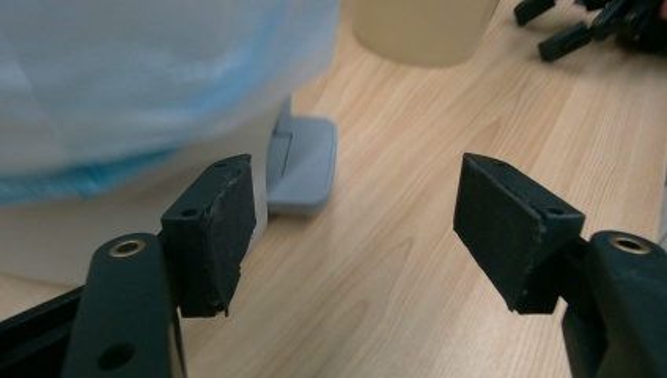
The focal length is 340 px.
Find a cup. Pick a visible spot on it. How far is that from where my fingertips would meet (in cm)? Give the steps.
Where the fingertips would meet: pixel (364, 195), depth ~ 11.2 cm
Cup: pixel (420, 32), depth ~ 29.8 cm
Forward = object depth - fingertip depth = 29.8 - 11.2 = 18.6 cm
Right of the fingertips ~ 6.6 cm
Down from the fingertips ~ -13.9 cm
Total distance = sqrt(forward**2 + right**2 + down**2) = sqrt(18.6**2 + 6.6**2 + (-13.9)**2) = 24.1 cm
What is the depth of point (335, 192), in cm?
22.5
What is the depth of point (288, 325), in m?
0.172
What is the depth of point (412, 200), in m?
0.225
